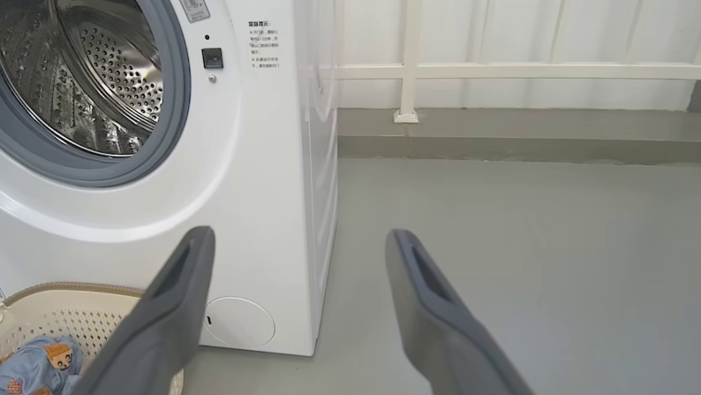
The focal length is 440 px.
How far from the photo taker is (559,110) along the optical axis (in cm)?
134.9

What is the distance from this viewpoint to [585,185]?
3.621ft

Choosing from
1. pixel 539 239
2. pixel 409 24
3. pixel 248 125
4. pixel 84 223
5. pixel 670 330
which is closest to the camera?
pixel 248 125

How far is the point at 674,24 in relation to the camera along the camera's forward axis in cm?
118.3

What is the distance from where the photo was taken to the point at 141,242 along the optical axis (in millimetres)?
543

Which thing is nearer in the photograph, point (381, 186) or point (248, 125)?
point (248, 125)

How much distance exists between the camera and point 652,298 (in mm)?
774

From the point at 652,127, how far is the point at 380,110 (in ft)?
2.311

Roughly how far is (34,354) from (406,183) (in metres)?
0.840

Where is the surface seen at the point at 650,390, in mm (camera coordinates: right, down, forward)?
(383, 247, 622)

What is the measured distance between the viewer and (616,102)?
134.4 centimetres

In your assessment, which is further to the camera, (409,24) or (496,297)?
(409,24)

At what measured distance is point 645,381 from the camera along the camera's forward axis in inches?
24.92

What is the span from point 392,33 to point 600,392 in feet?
3.072

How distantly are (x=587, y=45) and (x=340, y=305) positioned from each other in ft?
3.262

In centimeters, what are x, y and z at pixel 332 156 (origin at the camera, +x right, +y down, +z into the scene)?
(-3.4, -7.6, 81.6)

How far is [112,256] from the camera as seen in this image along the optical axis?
0.561 m

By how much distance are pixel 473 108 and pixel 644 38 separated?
0.449 m

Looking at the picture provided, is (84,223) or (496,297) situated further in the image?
(496,297)

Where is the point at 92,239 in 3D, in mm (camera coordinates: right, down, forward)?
(-348, 59, 549)

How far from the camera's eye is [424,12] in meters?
1.189

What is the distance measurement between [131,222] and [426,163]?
2.756ft

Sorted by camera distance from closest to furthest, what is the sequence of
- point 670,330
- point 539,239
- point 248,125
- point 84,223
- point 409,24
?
point 248,125, point 84,223, point 670,330, point 539,239, point 409,24
